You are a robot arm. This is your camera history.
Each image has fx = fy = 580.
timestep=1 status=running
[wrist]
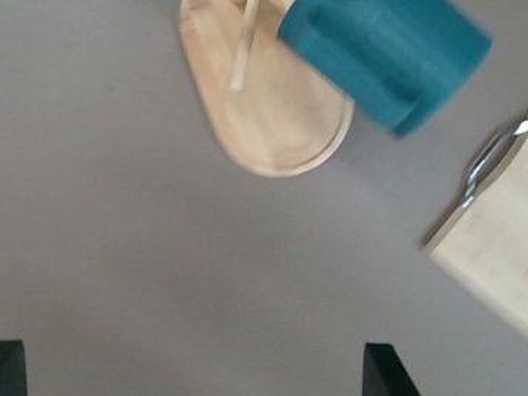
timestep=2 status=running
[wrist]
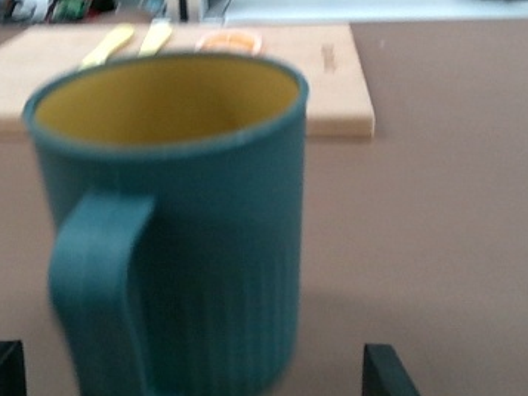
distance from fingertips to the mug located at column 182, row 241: 4.7 centimetres
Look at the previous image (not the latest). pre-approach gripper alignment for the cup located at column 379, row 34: right by 8.9 centimetres; up by 11.6 centimetres
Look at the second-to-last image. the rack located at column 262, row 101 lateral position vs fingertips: right by 4.1 centimetres
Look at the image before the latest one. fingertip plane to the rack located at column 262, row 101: 39.0 centimetres
